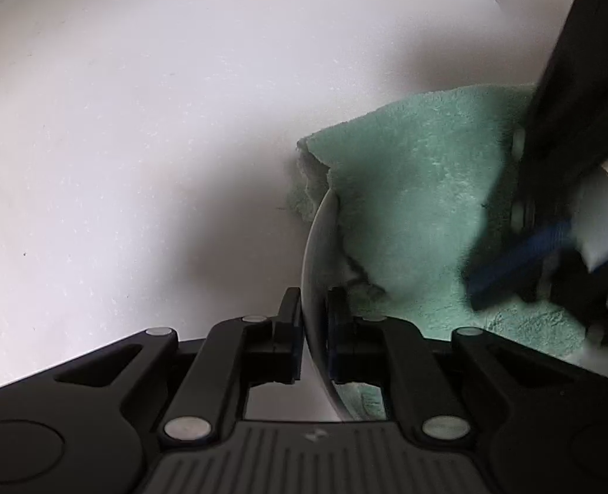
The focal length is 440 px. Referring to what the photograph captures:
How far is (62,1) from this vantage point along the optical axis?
12.07 inches

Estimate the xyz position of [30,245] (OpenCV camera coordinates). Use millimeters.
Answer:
(-155, 2, 214)

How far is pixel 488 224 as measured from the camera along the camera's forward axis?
0.177 metres

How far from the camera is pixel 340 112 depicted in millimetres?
262

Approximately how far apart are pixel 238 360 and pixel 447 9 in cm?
35.1

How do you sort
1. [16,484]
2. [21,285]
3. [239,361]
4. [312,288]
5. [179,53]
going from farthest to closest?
[179,53]
[21,285]
[312,288]
[239,361]
[16,484]

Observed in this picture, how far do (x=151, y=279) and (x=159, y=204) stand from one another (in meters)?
0.043

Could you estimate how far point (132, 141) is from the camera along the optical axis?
0.245 meters

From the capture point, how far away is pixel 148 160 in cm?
24.1

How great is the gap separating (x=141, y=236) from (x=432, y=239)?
0.479 feet

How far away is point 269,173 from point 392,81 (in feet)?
0.366

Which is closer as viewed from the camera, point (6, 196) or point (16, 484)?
point (16, 484)

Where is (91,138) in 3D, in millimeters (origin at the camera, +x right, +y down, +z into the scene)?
(-134, -65, 246)

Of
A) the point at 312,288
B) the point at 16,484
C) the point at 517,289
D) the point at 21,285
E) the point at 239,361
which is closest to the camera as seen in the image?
the point at 16,484

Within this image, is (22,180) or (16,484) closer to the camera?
(16,484)

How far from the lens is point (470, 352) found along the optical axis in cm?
8.5

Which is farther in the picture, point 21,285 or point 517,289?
point 21,285

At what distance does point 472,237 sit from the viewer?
17.7 centimetres

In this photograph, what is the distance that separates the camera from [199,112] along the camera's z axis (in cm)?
25.7

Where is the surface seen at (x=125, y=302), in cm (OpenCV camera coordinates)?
(-8.9, 2.9, 20.6)

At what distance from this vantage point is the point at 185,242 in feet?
0.725

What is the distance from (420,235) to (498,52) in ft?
0.730

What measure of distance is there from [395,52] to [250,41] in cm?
10.5
